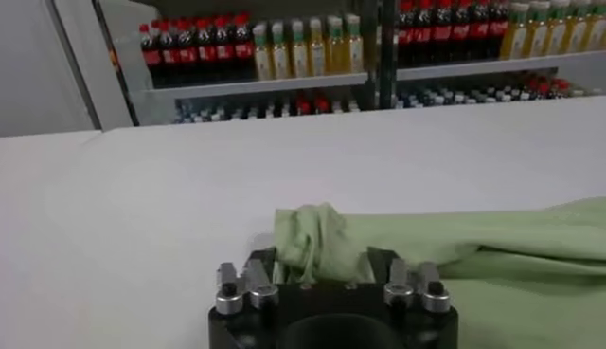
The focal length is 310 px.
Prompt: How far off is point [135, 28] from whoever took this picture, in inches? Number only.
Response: 47.7

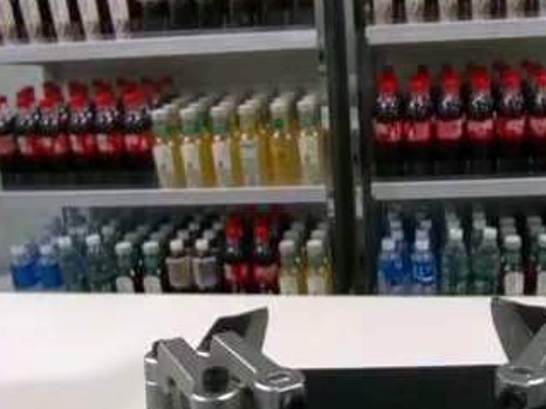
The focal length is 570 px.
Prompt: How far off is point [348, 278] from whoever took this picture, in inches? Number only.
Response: 52.7

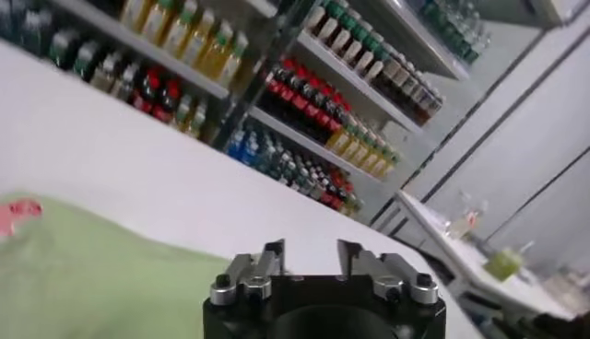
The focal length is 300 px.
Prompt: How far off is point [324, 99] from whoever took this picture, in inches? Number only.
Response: 54.7

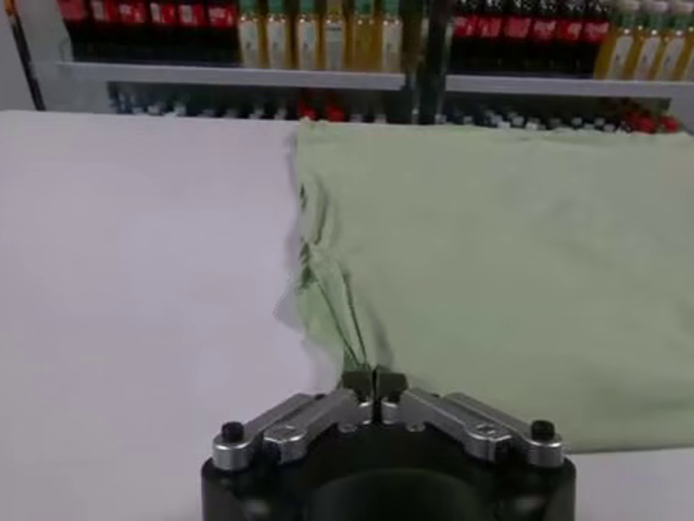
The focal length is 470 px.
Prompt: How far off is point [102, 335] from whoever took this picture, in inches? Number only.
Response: 11.9

